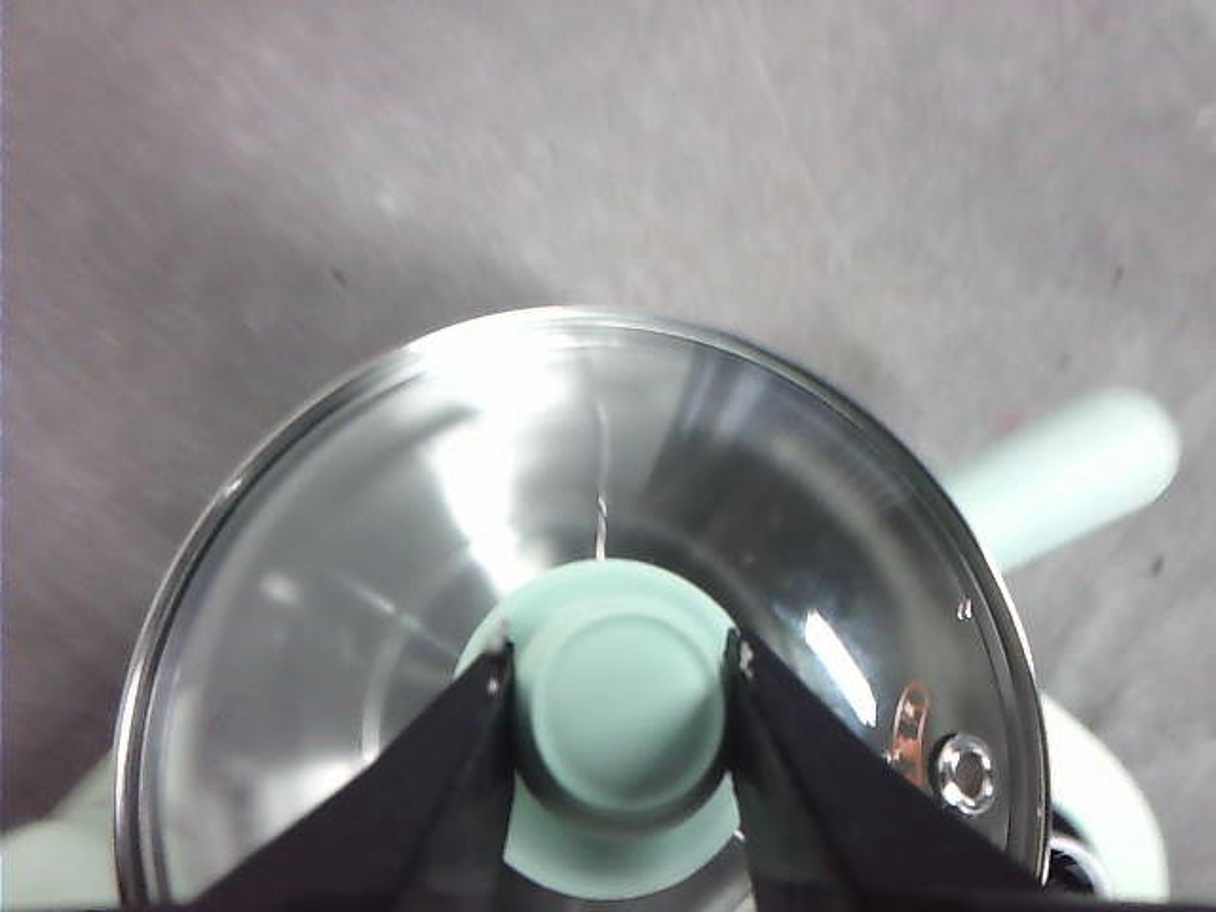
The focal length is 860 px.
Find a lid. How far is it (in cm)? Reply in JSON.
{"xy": [521, 445], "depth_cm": 17.5}
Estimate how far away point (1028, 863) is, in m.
0.147
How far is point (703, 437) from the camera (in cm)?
18.0
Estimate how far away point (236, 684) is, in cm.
15.1
